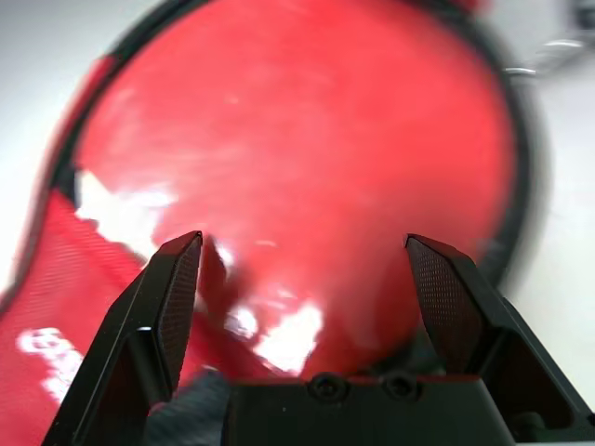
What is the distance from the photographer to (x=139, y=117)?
157 mm

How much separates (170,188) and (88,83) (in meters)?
0.063

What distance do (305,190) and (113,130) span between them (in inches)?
3.41

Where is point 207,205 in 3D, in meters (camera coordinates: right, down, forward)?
(-0.035, -0.007, 0.151)

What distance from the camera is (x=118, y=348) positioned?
0.074 meters

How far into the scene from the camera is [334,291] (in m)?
0.146

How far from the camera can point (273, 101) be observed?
0.517 ft

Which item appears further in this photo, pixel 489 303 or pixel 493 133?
pixel 493 133

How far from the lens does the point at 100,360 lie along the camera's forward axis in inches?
2.81

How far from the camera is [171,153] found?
0.506 ft

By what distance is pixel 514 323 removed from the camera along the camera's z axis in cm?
8.0

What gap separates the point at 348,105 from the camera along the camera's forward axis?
0.516 feet

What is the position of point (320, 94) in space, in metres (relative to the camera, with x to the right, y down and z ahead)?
(0.012, -0.056, 0.158)

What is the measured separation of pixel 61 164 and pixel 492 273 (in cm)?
18.7

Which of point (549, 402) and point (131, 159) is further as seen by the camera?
point (131, 159)

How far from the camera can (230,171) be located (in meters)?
0.153

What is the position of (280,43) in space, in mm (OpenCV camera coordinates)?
(-5, -80, 161)

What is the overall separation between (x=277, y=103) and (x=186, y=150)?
44 mm

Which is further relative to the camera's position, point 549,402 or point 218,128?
point 218,128

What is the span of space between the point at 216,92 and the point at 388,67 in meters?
0.076

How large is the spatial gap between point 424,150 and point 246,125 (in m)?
0.076
